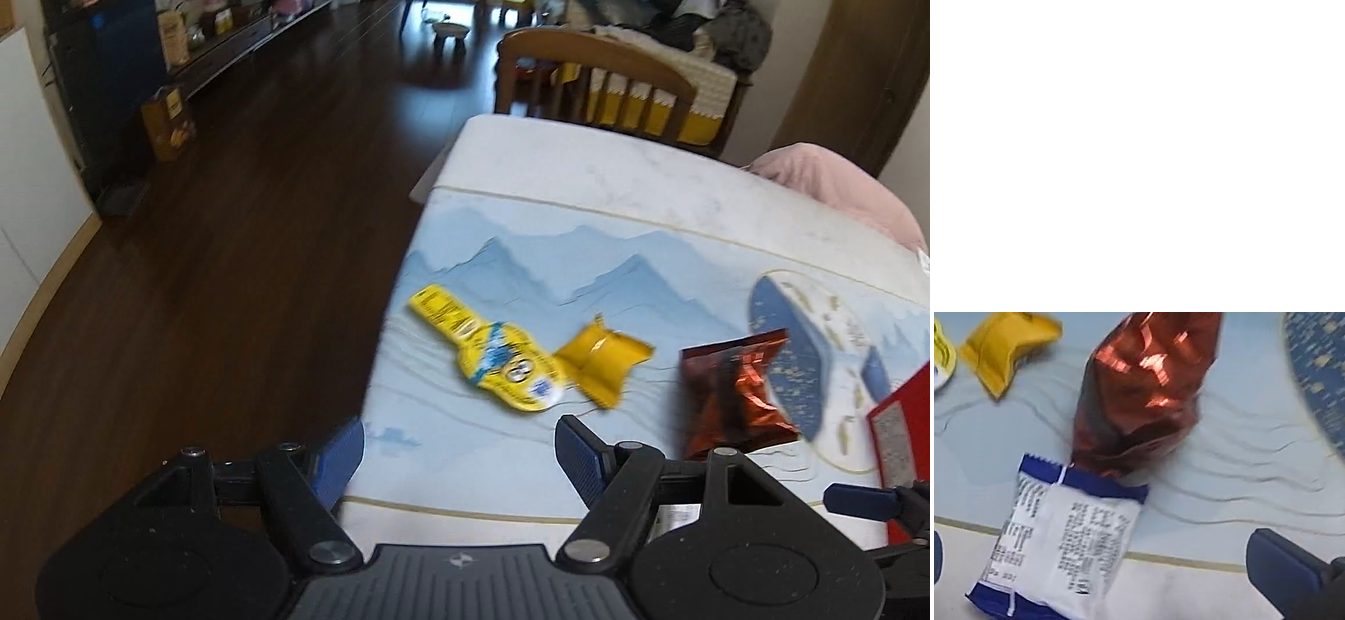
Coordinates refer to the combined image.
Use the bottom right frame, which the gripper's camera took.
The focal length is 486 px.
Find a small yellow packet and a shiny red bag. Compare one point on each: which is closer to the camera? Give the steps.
Small yellow packet: pixel (1010, 348), depth ~ 26.4 cm
Shiny red bag: pixel (1148, 381), depth ~ 19.5 cm
Comparison: 19.5 < 26.4
Closer: shiny red bag
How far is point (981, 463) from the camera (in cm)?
25.5
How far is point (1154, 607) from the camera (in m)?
0.205
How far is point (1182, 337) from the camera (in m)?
0.209
